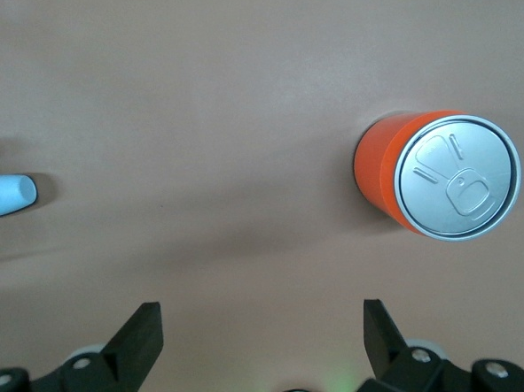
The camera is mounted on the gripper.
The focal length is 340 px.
| the red can located at (416,184) z distance from camera | 435 millimetres. |
| the red can located at (416,184) lateral displacement | Right 180 millimetres. |
| Aim at the red can located at (416,184) image vertical direction | Up. |
